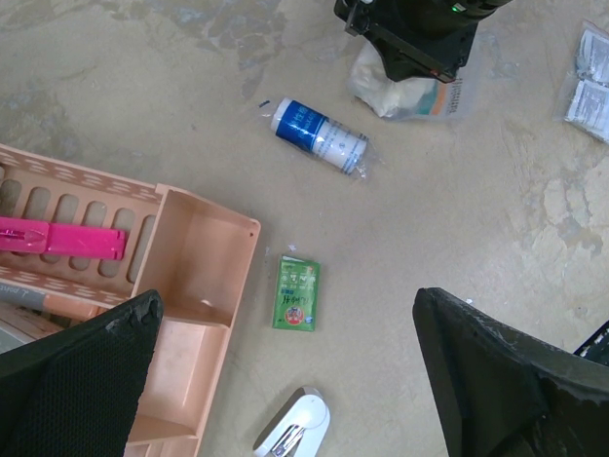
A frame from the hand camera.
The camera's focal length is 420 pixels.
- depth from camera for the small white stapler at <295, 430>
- 31.9cm from the camera.
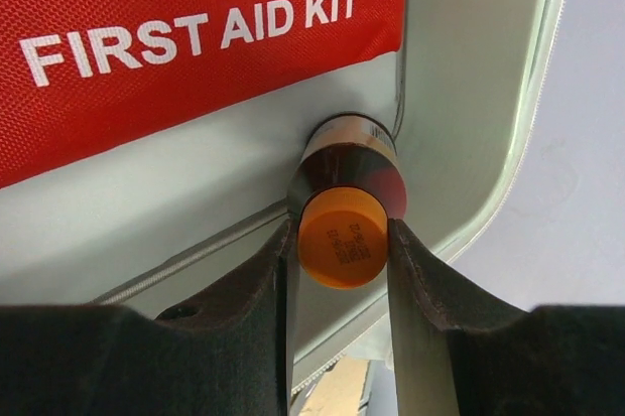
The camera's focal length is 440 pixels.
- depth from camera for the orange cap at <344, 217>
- 12.3cm from the camera.
